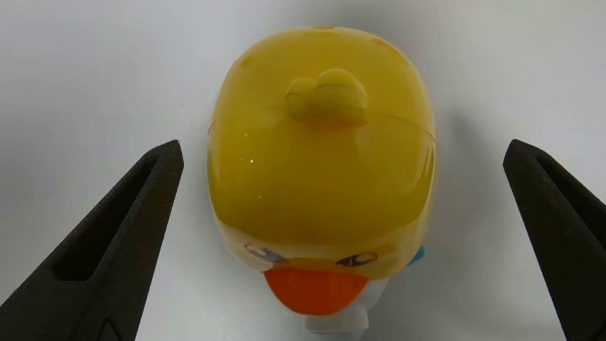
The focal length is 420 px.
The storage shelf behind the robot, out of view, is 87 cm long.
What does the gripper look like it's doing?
It seems to be lining up its open fingers around the toy to grasp it.
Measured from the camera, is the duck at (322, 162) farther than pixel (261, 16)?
Nope
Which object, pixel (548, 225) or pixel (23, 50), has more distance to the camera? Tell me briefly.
Pixel (23, 50).
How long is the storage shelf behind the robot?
The storage shelf is 87 cm long.
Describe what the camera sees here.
A glossy yellow toy duck with an orange bill and painted eyes sits on a plain light grey surface, seen from above. Two dark gripper fingers come in from the left and right edges, one on each side of it. Nothing else is on the surface.
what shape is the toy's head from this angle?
rounded, like a soft-cornered square
